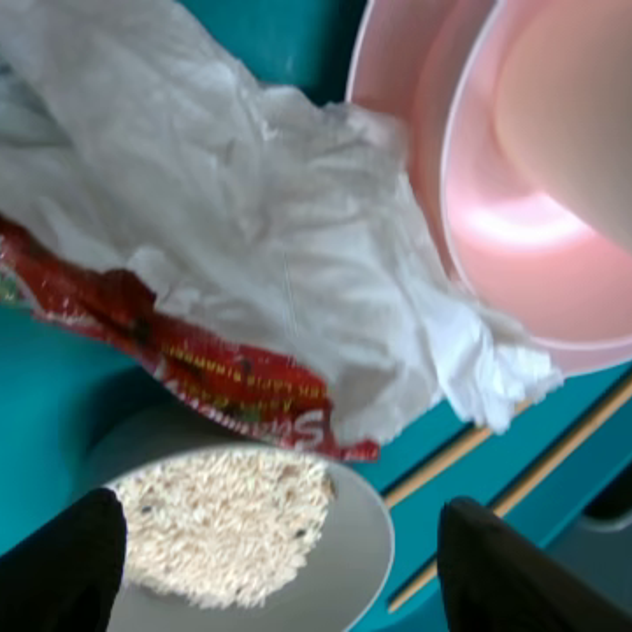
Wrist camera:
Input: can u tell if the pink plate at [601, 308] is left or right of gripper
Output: right
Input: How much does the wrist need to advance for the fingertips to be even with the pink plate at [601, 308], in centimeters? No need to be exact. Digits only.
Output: 9
